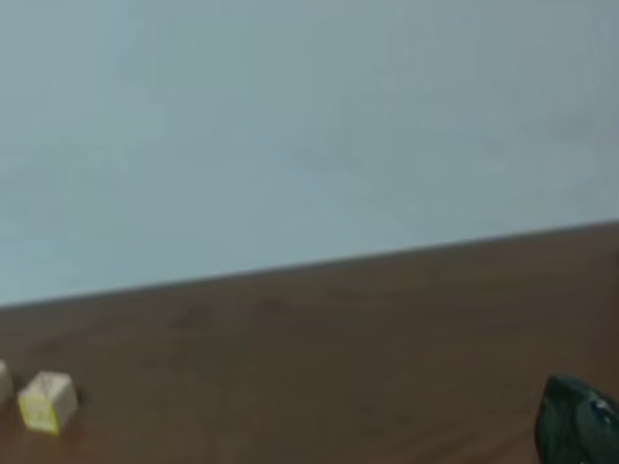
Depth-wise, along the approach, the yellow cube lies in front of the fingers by 26 centimetres.
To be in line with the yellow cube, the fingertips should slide 15 centimetres left.
